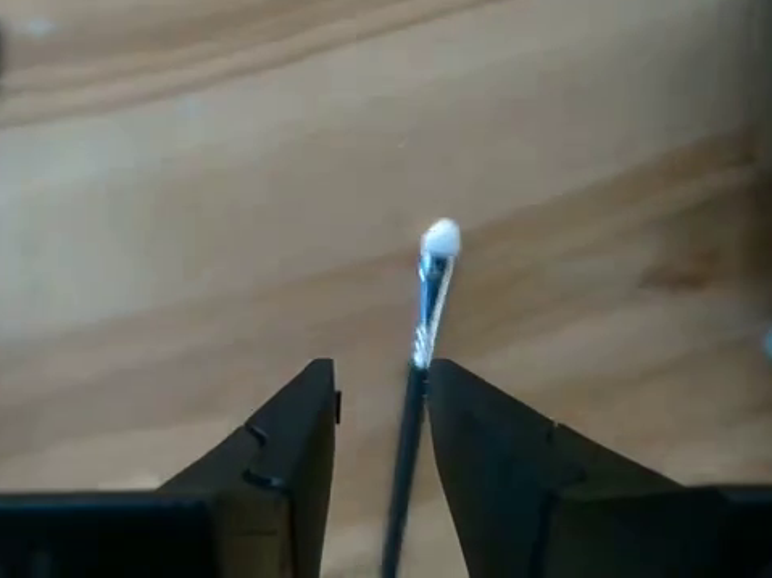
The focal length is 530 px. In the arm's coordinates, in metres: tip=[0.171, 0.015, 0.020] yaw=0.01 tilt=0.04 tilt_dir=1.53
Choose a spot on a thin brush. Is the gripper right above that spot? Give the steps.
Thin brush: pixel (439, 242)
Going straight down, the gripper lands at: (379, 315)
Gap right in the picture ≈ 0.015 m
Gap up in the picture ≈ 0.020 m
Picture right, in the arm's axes = (cos(yaw), sin(yaw)) = (cos(0.01), sin(0.01)) = (1.000, 0.010)
Picture up, in the arm's axes = (-sin(yaw), cos(yaw)) = (-0.010, 1.000)
Move = gap right × picture right + gap up × picture up = 0.015 × (1.000, 0.010) + 0.020 × (-0.010, 1.000) = (0.015, 0.020) m
New position = tip + move = (0.171, 0.015) + (0.015, 0.020) = (0.186, 0.035) m
Length of the move = √(0.015² + 0.020²) = 0.025 m
Lined up (within 0.02 m)? 0.025 ≥ 0.02, so no
